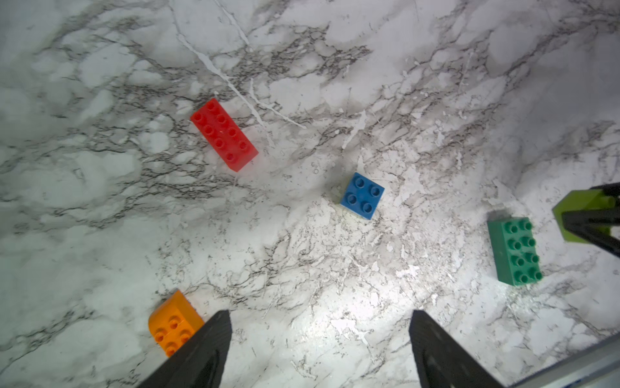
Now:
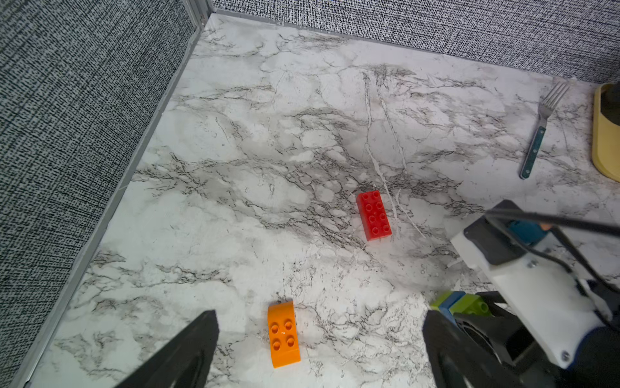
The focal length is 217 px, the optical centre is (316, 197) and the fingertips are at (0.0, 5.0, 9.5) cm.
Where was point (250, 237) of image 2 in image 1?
[87, 251]
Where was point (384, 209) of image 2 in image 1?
[232, 119]
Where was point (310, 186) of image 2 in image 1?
[130, 142]
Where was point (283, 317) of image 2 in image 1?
[166, 318]
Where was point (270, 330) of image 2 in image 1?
[157, 339]
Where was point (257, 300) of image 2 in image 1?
[138, 312]
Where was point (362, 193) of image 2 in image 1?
[194, 113]
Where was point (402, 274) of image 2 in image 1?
[294, 188]
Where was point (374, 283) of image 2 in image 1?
[265, 216]
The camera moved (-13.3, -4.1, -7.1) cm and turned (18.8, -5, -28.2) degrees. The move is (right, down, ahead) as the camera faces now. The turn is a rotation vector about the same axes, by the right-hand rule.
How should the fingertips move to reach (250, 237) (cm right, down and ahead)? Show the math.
Match in image 1: (87, 251)
Lens distortion: small
Without the rotation = (87, 251) rotated by (-18.8, 5, 28.2) degrees = (99, 210)
Disparity in x = 99 - 250 = -151 px
Pixels from centre = 99 - 316 = -217 px
Depth = (focal length * move right - pixels from centre * move ahead) / disparity = (217 * (-13.3) - (-217) * (-7.1)) / (-151) = (-2886.1 - 1540.7) / (-151) = -4426.8 / (-151) = 29.3 cm
Right of the camera: about -9.0 cm
Down from the camera: about 5.0 cm
From the fingertips = (right, down, depth) - fingertips = (-9.0, 5.0, 29.3) - (0.0, 5.0, 9.5) = (-9.0, 0.0, 19.8) cm
Between the fingers? no
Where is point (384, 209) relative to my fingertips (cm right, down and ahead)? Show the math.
Match in image 1: (232, 119)
Lens distortion: small
Without the rotation = (232, 119) rotated by (-18.8, 5, 28.2) degrees = (284, 169)
Disparity in x = 284 - 384 = -100 px
Pixels from centre = 284 - 316 = -32 px
Depth = (focal length * move right - pixels from centre * move ahead) / disparity = (217 * (-13.3) - (-32) * (-7.1)) / (-100) = (-2886.1 - 227.2) / (-100) = -3113.3 / (-100) = 31.1 cm
Right of the camera: about 9.7 cm
Down from the camera: about 1.5 cm
From the fingertips = (right, down, depth) - fingertips = (9.7, 1.5, 31.1) - (0.0, 5.0, 9.5) = (9.7, -3.5, 21.6) cm
Between the fingers? no
